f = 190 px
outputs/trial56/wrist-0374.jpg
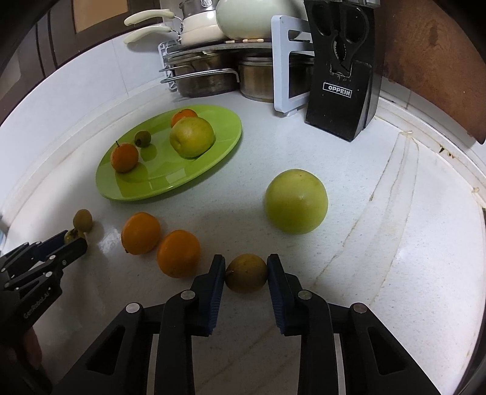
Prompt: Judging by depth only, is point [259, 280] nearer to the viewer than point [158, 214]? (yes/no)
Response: yes

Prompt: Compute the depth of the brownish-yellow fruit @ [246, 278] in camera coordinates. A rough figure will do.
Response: roughly 107 mm

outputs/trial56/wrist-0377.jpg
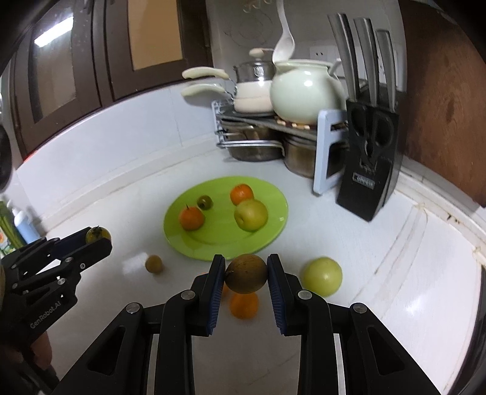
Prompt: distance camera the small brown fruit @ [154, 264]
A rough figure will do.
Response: roughly 239 mm

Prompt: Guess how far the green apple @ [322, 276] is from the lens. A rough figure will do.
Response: roughly 182 mm

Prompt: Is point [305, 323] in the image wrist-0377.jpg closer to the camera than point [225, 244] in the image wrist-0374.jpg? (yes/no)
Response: yes

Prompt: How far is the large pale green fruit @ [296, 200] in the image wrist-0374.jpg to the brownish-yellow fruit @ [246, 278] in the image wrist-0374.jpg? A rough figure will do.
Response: roughly 59 mm

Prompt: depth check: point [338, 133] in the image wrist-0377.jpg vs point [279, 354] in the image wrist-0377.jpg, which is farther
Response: point [338, 133] in the image wrist-0377.jpg

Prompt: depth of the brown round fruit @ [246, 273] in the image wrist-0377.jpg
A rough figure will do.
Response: roughly 108 mm

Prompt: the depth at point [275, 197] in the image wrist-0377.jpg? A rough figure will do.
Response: roughly 340 mm

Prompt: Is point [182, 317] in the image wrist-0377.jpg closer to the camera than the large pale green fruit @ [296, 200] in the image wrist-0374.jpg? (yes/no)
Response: yes

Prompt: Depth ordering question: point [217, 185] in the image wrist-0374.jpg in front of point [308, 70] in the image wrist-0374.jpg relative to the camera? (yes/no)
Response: yes

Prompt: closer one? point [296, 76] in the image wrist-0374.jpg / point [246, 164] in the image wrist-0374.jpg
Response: point [246, 164] in the image wrist-0374.jpg

